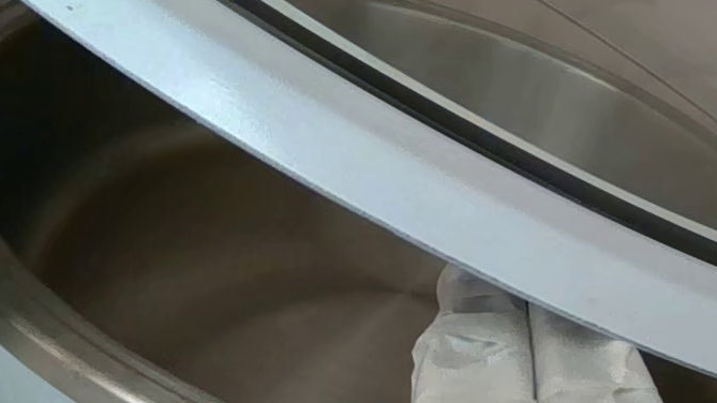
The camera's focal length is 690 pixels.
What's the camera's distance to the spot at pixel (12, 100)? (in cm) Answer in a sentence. The spot at pixel (12, 100) appears at a camera distance of 22.6 centimetres.
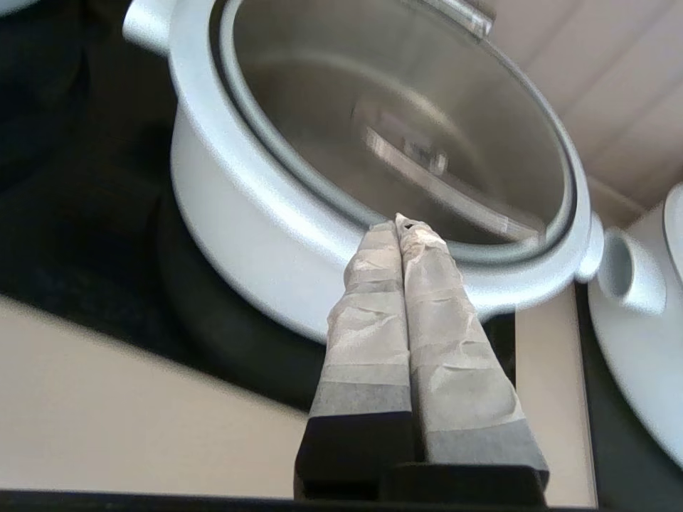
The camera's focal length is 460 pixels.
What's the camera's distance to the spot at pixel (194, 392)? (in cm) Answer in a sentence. The spot at pixel (194, 392) appears at a camera distance of 27.5 centimetres.
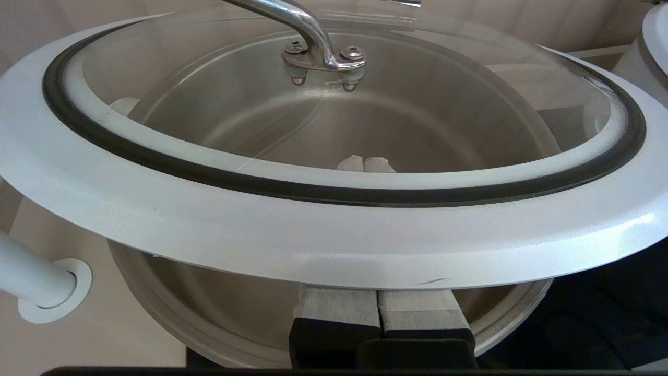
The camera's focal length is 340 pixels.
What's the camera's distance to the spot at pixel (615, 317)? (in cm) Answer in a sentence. The spot at pixel (615, 317) appears at a camera distance of 31.1 centimetres.
